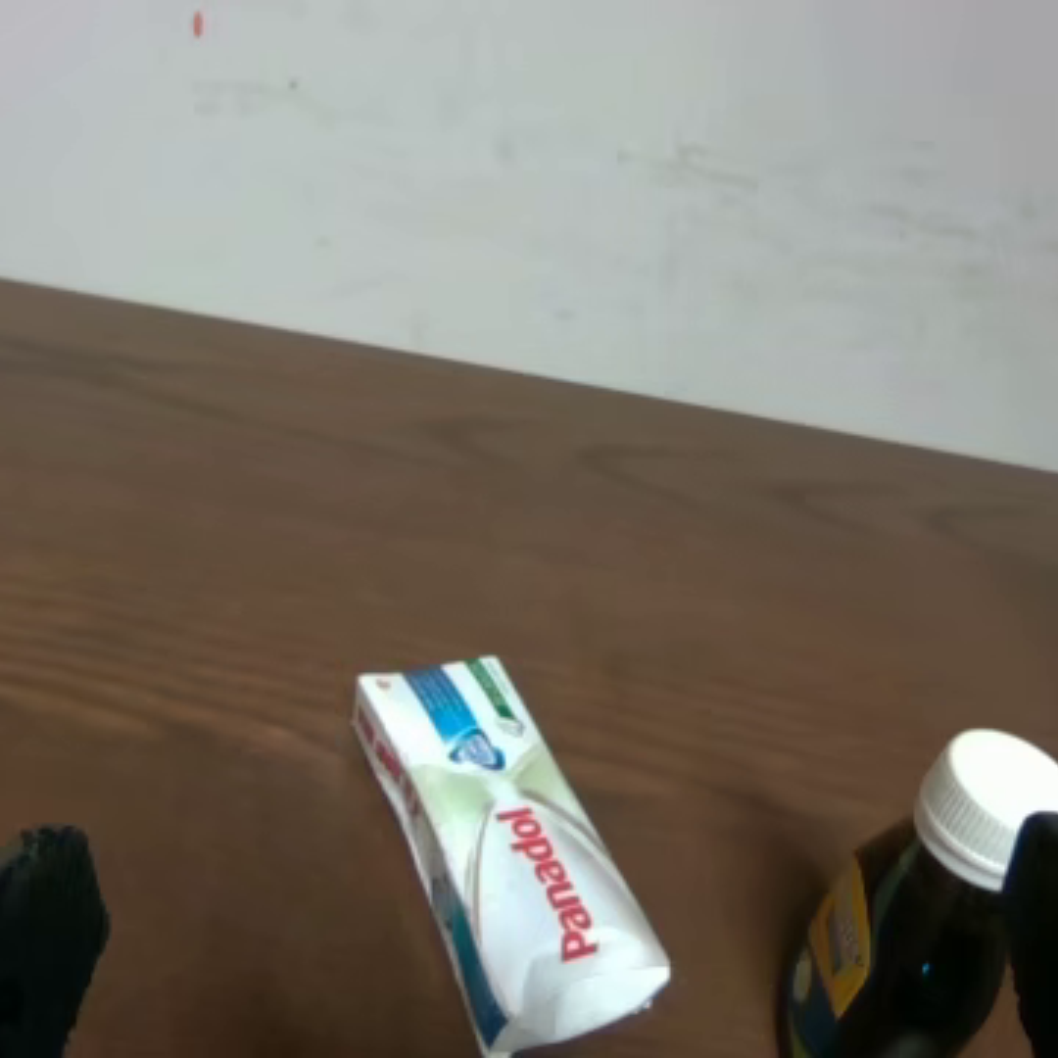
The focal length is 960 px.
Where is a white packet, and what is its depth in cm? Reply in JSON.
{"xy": [559, 959], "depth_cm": 24.3}
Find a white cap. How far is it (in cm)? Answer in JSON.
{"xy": [997, 780], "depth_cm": 20.7}
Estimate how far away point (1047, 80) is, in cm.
51.4
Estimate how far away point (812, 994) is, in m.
0.250
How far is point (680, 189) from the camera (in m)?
0.554
